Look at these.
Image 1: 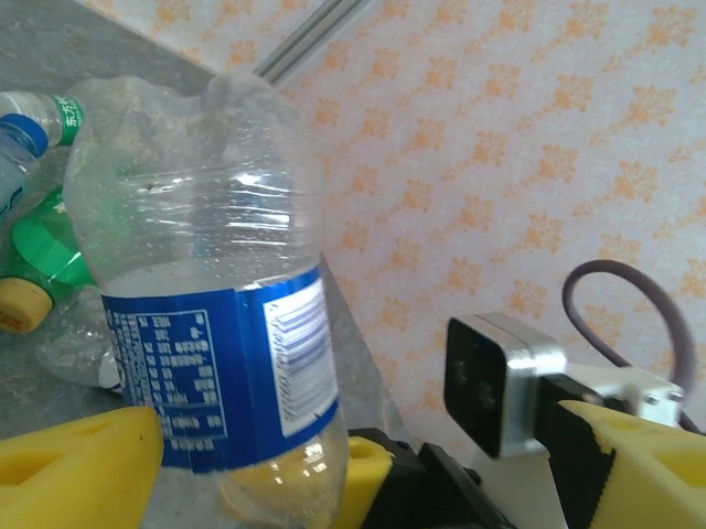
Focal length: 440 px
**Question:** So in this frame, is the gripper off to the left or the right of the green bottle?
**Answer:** right

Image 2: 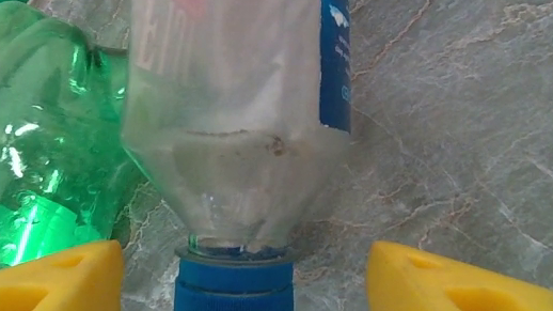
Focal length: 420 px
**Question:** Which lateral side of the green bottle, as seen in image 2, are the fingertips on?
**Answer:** right

